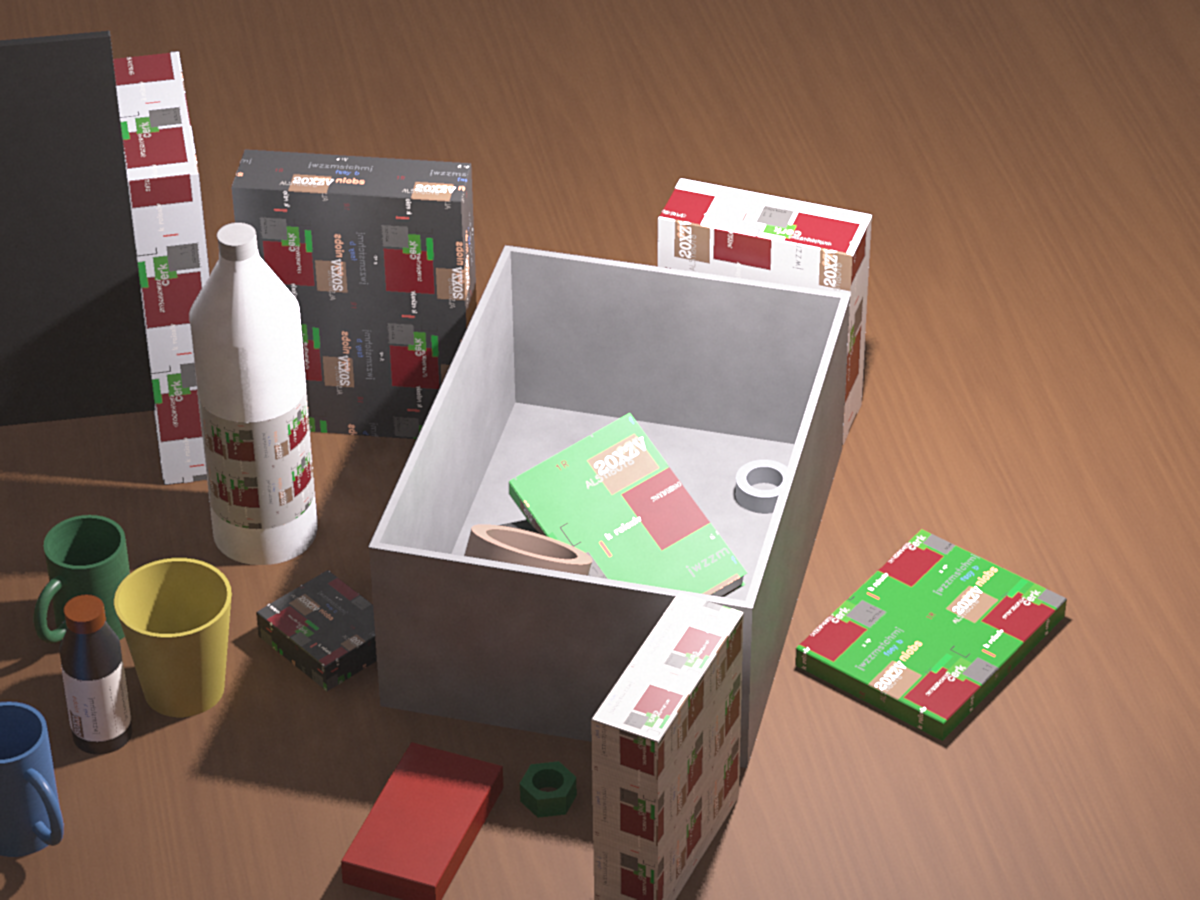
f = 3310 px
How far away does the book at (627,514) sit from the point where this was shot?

8.9 ft

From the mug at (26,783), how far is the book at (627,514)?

1.8 ft

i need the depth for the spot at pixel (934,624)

8.8 ft

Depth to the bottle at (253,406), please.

8.7 ft

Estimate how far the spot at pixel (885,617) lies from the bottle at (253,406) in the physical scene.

1.8 ft

